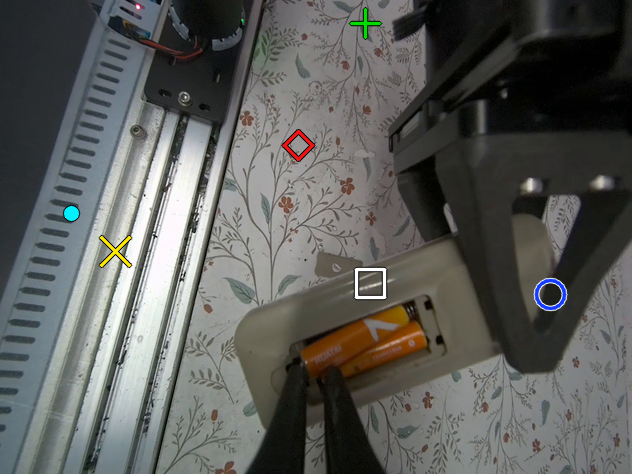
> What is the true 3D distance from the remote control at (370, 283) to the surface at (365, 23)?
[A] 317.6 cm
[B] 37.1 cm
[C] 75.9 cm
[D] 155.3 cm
B
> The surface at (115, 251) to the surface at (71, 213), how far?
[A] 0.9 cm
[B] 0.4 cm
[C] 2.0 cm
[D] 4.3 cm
D
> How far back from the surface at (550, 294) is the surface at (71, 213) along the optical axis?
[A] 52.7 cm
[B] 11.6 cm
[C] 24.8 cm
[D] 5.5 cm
B
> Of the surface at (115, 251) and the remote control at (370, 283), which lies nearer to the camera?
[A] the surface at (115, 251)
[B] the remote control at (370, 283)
B
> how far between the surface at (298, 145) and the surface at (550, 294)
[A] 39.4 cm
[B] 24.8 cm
B
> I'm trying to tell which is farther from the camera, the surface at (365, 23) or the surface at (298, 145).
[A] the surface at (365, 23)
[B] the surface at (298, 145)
A
